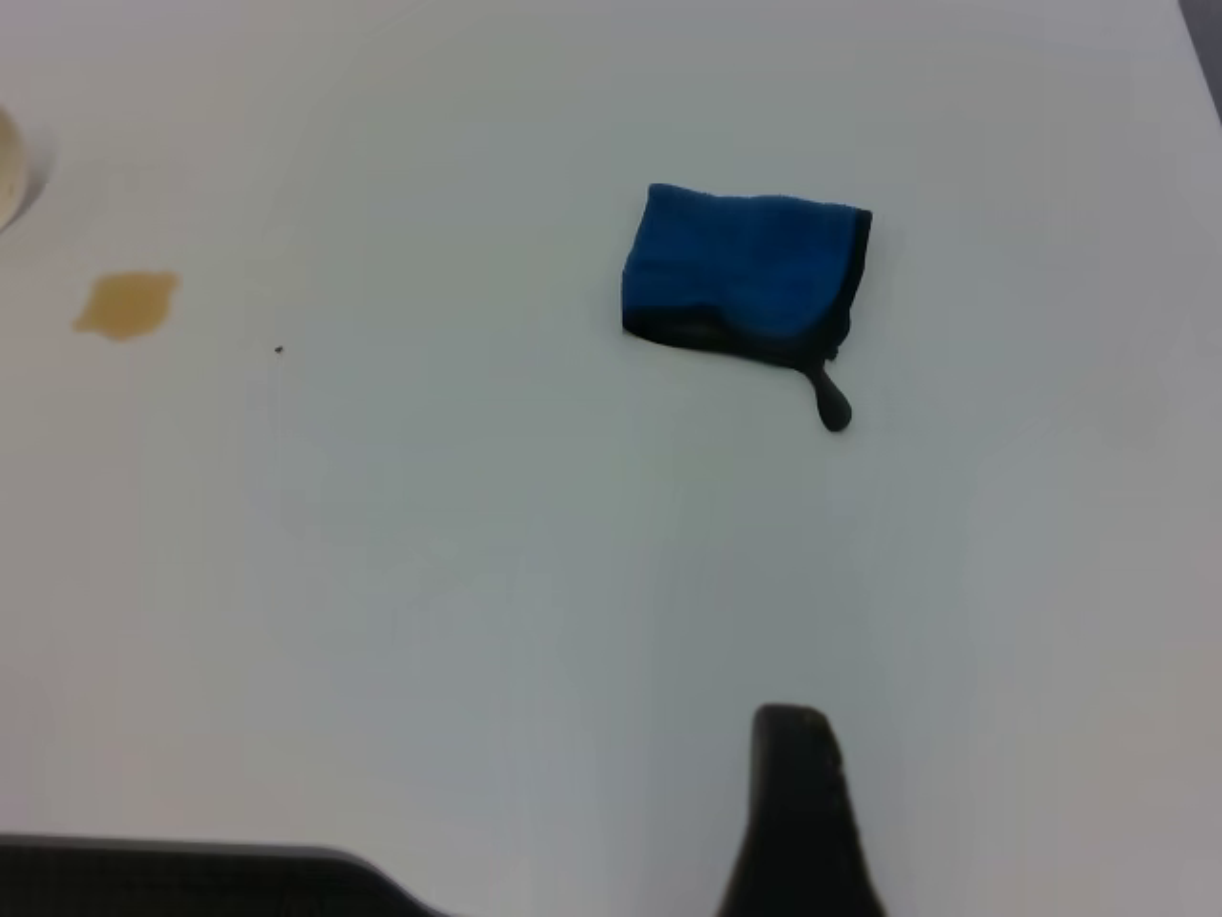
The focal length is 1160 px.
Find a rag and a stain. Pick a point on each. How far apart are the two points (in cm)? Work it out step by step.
Rag: at (747, 268), depth ≈ 59.9 cm
Stain: at (126, 302), depth ≈ 60.5 cm
Offset across the image ≈ 32.1 cm
Depth offset = 60.5 - 59.9 = 0.6 cm
Distance = sqrt(offset across the image^2 + depth offset^2) = sqrt(32.1^2 + 0.6^2) = 32.1 cm
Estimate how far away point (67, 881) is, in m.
0.454
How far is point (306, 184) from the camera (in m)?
0.650
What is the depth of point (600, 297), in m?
0.610
